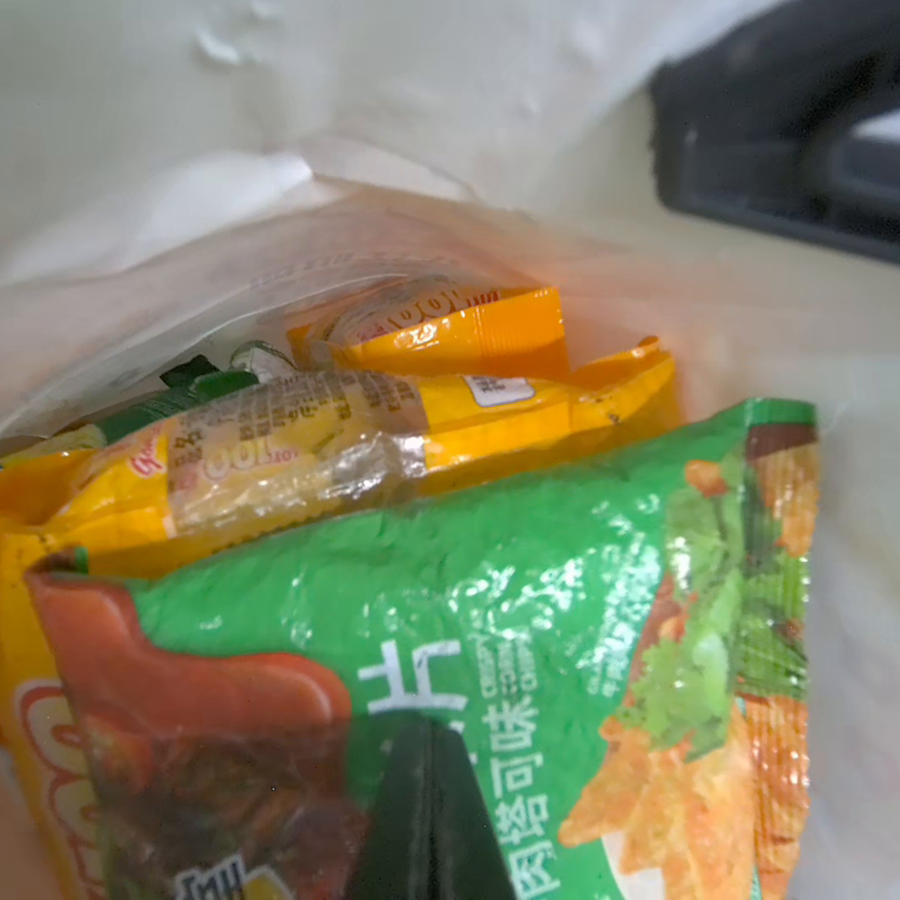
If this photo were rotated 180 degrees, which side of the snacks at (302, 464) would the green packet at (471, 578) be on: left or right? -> left
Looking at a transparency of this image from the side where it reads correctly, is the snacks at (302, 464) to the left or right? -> left
